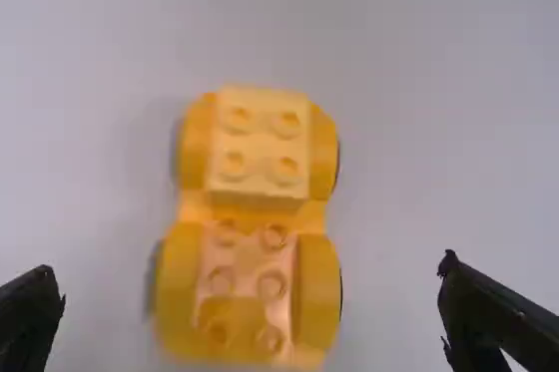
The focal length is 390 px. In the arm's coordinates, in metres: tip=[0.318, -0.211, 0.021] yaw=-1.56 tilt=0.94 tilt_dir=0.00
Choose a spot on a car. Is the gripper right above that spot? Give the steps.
Car: pixel (321, 295)
Spot straight below the gripper: (249, 299)
Error right in the picture ≈ 0.022 m
Error up in the picture ≈ 0.001 m
Picture right, in the arm's axes = (cos(yaw), sin(yaw)) = (cos(-1.56), sin(-1.56)) = (0.011, -1.000)
Picture up, in the arm's axes = (-sin(yaw), cos(yaw)) = (1.000, 0.011)
Move = error right · picture right + error up · picture up = 0.022 · (0.011, -1.000) + 0.001 · (1.000, 0.011) = (0.001, -0.022) m
New position = tip + move = (0.318, -0.211) + (0.001, -0.022) = (0.319, -0.233) m
Distance to move = √(0.001² + (-0.022)²) = 0.022 m
Lined up (within 0.02 m)? 0.022 ≥ 0.02, so no
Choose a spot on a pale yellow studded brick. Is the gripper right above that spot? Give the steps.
Pale yellow studded brick: pixel (259, 142)
Spot straight below the gripper: (249, 299)
Error right in the picture ≈ 0.004 m
Error up in the picture ≈ 0.047 m
Picture right, in the arm's axes = (cos(yaw), sin(yaw)) = (cos(-1.56), sin(-1.56)) = (0.011, -1.000)
Picture up, in the arm's axes = (-sin(yaw), cos(yaw)) = (1.000, 0.011)
Move = error right · picture right + error up · picture up = 0.004 · (0.011, -1.000) + 0.047 · (1.000, 0.011) = (0.047, -0.003) m
New position = tip + move = (0.318, -0.211) + (0.047, -0.003) = (0.365, -0.214) m
Distance to move = √(0.047² + (-0.003)²) = 0.047 m
Lined up (within 0.02 m)? 0.047 ≥ 0.02, so no
